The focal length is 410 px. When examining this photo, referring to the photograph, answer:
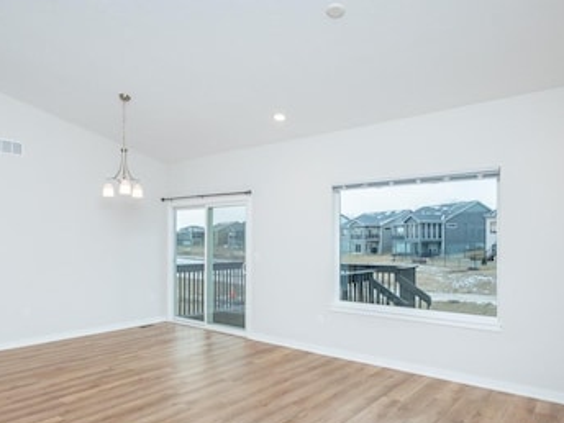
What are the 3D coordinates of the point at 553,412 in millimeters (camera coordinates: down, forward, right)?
(1691, 3566, 2232)

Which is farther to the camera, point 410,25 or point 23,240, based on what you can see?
point 23,240

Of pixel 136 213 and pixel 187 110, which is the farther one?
pixel 136 213

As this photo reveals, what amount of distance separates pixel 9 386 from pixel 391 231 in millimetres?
4395

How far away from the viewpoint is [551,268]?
12.9ft

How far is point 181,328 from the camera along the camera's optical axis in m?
6.43

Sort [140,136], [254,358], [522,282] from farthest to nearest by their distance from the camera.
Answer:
1. [140,136]
2. [254,358]
3. [522,282]

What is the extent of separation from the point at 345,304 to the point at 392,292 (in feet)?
1.93

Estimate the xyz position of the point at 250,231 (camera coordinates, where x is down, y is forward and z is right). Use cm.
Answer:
(32, 602, -50)

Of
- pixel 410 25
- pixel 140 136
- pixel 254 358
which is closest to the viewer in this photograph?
pixel 410 25

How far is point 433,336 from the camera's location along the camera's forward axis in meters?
4.46

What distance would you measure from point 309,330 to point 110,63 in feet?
12.8

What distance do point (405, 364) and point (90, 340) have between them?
13.7ft

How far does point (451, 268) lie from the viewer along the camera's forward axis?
4576 mm

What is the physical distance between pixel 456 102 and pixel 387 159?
89cm

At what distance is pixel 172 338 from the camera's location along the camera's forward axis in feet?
18.9

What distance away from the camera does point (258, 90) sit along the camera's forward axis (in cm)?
452

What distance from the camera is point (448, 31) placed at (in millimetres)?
3396

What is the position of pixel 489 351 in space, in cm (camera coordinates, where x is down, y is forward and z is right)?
(138, 415, 198)

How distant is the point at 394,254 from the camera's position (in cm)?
498

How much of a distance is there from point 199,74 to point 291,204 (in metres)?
2.10

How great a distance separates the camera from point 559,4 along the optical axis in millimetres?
3045

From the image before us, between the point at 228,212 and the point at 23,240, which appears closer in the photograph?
the point at 23,240
